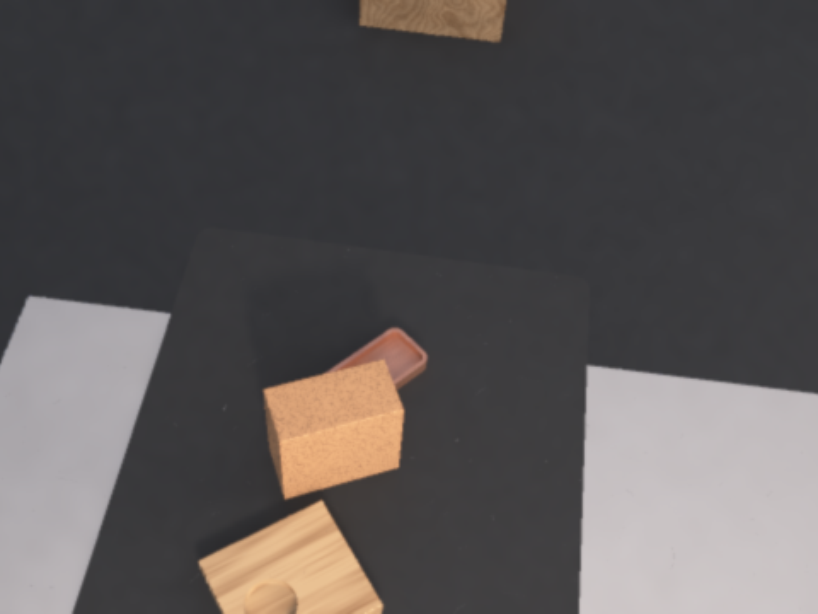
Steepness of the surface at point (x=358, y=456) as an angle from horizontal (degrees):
90 degrees
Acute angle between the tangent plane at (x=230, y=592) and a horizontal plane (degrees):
0 degrees
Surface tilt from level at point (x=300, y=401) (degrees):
0 degrees
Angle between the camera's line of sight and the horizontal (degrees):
53 degrees
